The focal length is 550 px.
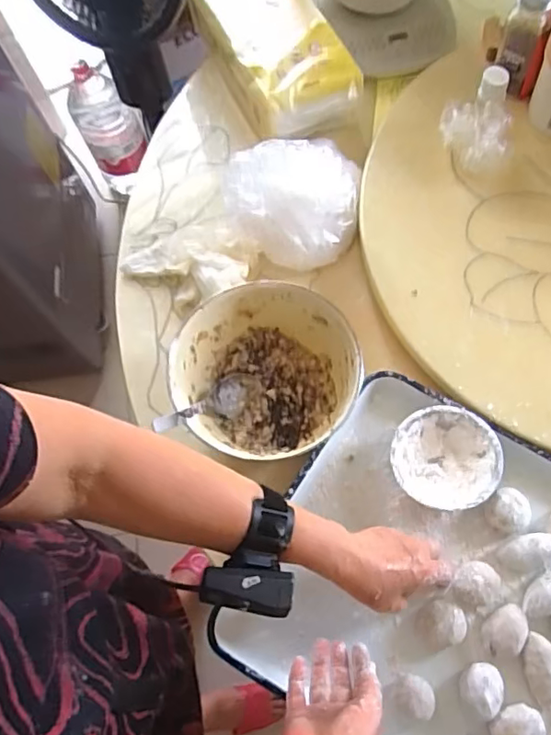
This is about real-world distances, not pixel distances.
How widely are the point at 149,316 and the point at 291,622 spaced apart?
41.9 cm

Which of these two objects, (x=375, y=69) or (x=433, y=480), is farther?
(x=375, y=69)

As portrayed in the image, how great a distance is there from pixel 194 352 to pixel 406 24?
0.62 metres

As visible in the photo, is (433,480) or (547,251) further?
(547,251)

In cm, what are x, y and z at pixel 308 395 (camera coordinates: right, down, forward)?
(4.6, 4.0, 66.1)

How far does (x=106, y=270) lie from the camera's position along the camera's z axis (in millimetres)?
1761

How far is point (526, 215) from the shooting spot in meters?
0.70

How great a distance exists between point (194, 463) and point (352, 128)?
59.3 centimetres

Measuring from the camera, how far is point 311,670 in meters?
0.47

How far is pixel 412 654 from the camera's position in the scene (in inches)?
20.00

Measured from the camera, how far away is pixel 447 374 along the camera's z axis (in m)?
0.62

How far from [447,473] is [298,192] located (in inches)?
14.58

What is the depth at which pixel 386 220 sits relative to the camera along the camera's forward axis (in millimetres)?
733

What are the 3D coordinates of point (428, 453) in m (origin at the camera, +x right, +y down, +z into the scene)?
(0.181, 0.104, 0.611)

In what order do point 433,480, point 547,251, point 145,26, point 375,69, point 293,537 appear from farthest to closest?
point 145,26 → point 375,69 → point 547,251 → point 433,480 → point 293,537

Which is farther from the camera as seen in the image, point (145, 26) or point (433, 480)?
point (145, 26)

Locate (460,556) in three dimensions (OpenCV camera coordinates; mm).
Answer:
(204, 209, 551)

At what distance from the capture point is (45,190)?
1712 mm

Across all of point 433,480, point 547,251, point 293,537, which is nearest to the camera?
point 293,537

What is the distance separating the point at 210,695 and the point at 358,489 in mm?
813

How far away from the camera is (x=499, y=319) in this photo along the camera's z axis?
0.65 m

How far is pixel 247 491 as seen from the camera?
431 millimetres

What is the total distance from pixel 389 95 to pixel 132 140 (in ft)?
3.38
